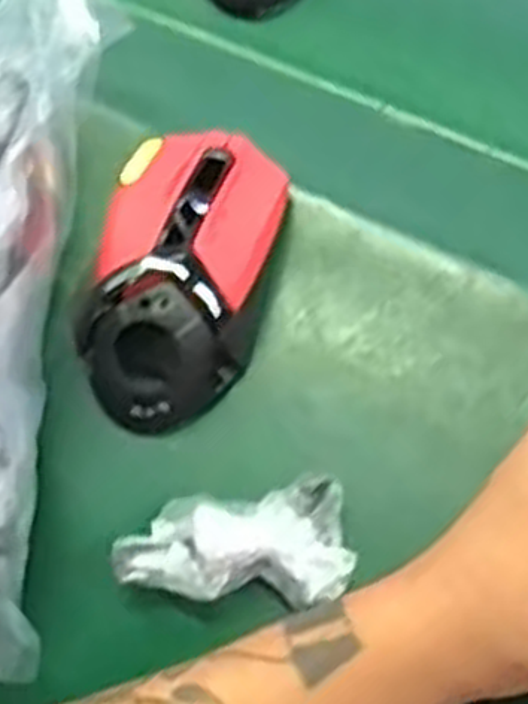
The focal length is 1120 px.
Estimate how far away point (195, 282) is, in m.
0.426
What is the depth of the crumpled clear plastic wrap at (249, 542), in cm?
41.6
